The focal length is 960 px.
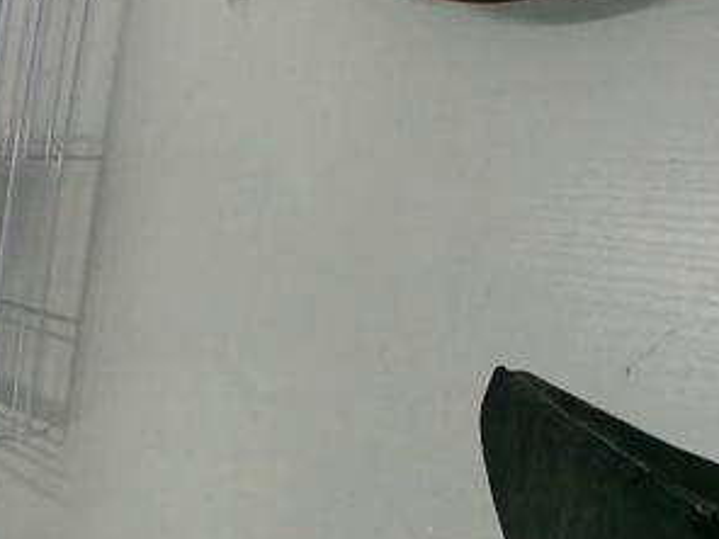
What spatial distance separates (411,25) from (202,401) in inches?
7.84

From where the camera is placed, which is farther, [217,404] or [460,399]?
[217,404]

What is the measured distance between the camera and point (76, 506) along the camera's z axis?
52.6cm

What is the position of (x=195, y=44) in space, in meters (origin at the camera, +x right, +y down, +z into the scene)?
(-0.086, -0.118, 0.493)

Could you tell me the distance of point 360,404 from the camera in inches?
15.35

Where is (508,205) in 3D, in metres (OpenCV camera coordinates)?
(0.051, -0.023, 0.352)

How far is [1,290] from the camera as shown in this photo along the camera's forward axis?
2.014ft

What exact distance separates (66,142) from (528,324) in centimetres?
34.8

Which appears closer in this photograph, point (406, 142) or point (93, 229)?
point (406, 142)

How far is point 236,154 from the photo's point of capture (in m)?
0.46

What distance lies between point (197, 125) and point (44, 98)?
0.17m

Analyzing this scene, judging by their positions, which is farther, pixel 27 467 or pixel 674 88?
pixel 27 467

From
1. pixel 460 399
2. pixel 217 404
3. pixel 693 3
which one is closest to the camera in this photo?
pixel 693 3

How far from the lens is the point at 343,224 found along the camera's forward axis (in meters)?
0.41

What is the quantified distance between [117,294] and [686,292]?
1.025 feet

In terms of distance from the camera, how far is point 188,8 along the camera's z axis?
0.50 m

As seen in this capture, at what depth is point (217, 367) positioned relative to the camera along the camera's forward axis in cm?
45.3

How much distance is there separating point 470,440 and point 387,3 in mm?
180

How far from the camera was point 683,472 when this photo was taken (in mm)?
104

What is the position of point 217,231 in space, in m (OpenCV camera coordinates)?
(-0.070, -0.018, 0.464)

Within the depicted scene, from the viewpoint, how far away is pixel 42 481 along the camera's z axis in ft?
1.82

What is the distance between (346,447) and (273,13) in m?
0.20

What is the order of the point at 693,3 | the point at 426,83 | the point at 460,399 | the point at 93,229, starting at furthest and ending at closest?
the point at 93,229, the point at 426,83, the point at 460,399, the point at 693,3
